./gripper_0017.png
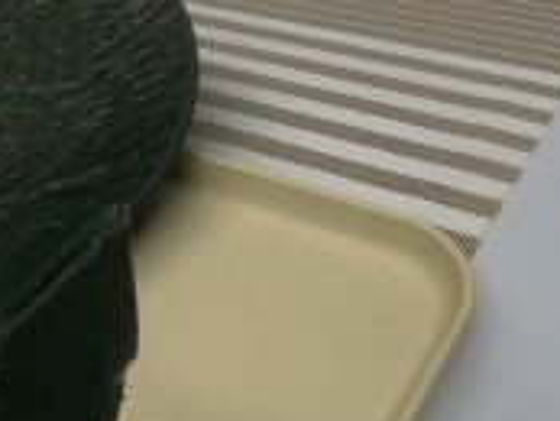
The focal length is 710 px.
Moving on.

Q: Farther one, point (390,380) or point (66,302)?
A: It's point (390,380).
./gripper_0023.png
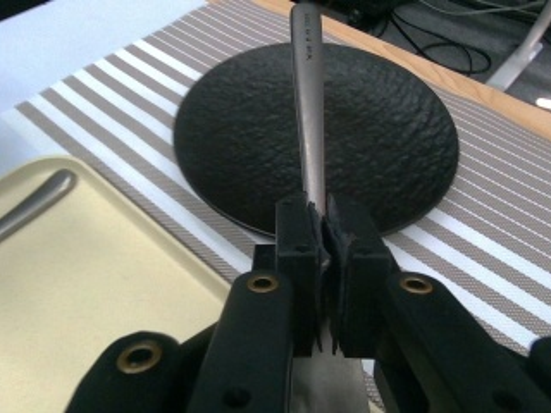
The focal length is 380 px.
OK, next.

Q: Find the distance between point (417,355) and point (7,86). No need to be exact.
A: Just about 40 centimeters.
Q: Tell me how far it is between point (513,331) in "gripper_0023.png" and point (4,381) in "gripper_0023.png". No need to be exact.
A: Just about 28 centimeters.
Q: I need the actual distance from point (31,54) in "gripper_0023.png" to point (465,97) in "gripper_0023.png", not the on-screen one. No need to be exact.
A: It's about 42 centimeters.
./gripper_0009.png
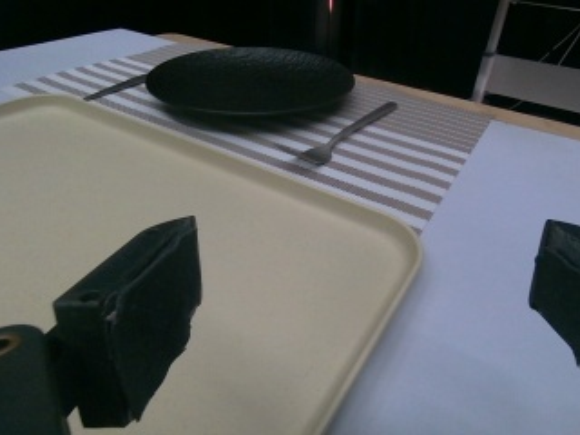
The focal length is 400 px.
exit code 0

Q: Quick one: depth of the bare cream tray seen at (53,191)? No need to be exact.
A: Roughly 28 centimeters.
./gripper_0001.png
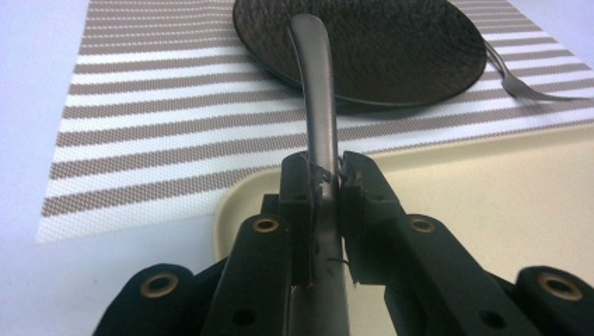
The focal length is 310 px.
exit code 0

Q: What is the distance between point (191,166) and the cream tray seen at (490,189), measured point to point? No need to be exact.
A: Straight line: 18 centimeters.
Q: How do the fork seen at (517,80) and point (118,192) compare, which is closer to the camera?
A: Closer: point (118,192)
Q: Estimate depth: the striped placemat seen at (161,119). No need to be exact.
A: That's 20 centimeters.
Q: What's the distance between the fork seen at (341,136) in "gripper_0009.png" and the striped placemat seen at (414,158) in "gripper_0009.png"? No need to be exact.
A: About 7 centimeters, straight-line.
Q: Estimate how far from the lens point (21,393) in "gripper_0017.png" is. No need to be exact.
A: The camera is 7 centimeters from point (21,393) in "gripper_0017.png".
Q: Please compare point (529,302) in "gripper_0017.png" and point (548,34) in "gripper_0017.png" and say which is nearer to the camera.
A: Closer: point (529,302) in "gripper_0017.png"
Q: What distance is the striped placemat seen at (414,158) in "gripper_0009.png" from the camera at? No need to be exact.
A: Depth: 32 centimeters.
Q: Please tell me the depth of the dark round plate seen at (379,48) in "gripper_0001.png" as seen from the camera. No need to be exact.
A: It's 26 centimeters away.
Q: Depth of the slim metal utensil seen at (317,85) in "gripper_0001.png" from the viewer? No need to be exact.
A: Estimated at 12 centimeters.
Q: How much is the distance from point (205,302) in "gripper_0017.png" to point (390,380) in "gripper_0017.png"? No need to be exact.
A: I'd say 6 centimeters.
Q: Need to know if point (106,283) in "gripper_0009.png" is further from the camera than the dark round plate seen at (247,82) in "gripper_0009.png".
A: No
